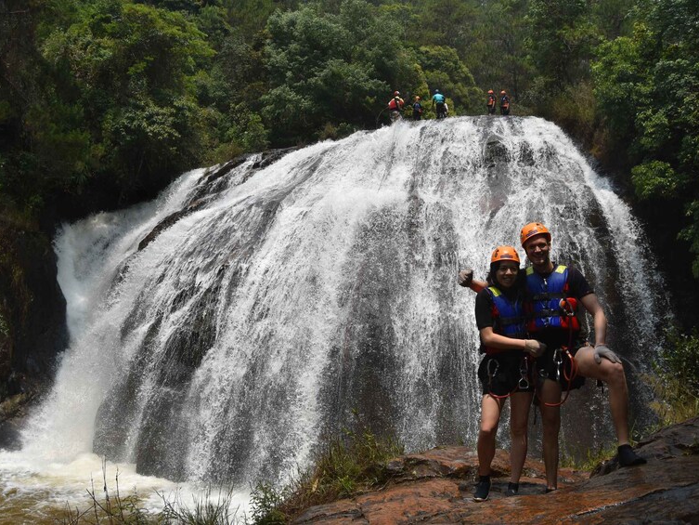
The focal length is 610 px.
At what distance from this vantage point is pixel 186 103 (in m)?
18.0

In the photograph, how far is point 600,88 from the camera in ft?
39.4

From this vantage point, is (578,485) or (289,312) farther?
(289,312)

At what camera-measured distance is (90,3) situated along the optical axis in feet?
75.7

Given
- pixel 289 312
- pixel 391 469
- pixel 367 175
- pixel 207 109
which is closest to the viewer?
pixel 391 469

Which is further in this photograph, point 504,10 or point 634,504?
point 504,10

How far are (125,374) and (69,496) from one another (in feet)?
8.59

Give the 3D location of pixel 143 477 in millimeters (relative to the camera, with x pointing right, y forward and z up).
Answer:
(-3038, 9001, -3162)

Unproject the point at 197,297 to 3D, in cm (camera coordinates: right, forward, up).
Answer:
(-269, 1079, -62)

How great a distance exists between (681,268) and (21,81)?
1419cm

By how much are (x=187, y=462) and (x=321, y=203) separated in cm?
527

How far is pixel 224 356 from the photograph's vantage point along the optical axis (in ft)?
32.0

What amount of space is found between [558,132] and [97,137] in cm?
1203

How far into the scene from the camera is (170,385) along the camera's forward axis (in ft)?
32.3

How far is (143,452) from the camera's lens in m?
9.35

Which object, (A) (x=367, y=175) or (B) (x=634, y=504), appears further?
(A) (x=367, y=175)

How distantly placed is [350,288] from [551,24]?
13.3 m

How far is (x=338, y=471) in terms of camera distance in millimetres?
4959

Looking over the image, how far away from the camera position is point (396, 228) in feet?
35.3

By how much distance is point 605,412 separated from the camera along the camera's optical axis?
315 inches

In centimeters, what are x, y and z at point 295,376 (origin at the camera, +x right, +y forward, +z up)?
(-80, 904, -170)

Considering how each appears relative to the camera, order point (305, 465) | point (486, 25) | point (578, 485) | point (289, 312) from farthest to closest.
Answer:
point (486, 25), point (289, 312), point (305, 465), point (578, 485)

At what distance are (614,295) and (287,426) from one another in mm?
5403
